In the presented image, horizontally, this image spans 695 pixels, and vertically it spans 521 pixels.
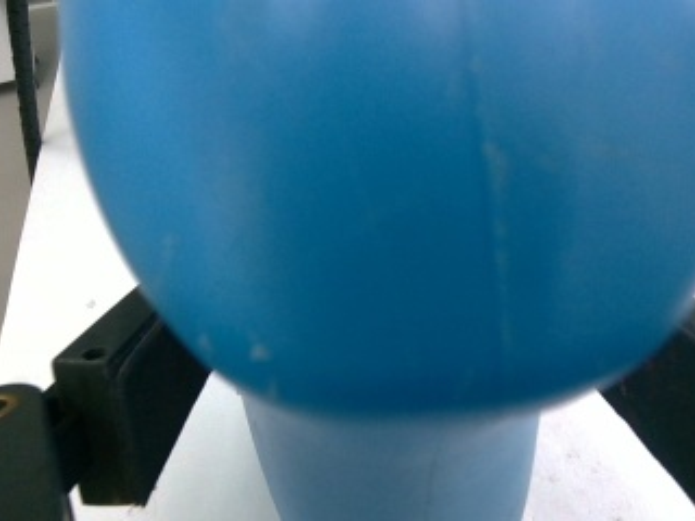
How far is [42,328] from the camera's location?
0.713ft

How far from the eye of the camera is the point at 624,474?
6.05 inches

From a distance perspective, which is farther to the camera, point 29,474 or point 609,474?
point 609,474

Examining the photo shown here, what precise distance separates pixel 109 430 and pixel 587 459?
0.508ft

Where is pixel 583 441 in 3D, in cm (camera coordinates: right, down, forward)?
(8.2, 6.3, 16.2)

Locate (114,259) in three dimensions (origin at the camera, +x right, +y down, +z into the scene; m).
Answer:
(-0.123, -0.001, 0.249)

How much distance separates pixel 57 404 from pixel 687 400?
0.291 feet

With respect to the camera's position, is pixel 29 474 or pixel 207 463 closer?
pixel 29 474

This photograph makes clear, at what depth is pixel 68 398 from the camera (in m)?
0.062

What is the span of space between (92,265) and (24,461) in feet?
0.732

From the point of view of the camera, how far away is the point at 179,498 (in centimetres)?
15.9

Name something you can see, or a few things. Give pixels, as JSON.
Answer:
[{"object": "blue bottle", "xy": [392, 196]}]

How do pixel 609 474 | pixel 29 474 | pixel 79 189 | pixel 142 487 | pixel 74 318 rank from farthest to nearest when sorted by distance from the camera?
pixel 79 189, pixel 74 318, pixel 609 474, pixel 142 487, pixel 29 474

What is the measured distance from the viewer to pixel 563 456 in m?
0.159

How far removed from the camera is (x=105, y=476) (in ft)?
0.215

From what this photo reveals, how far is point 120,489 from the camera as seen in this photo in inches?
2.61

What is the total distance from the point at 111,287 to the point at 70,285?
23mm

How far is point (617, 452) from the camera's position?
0.522 feet
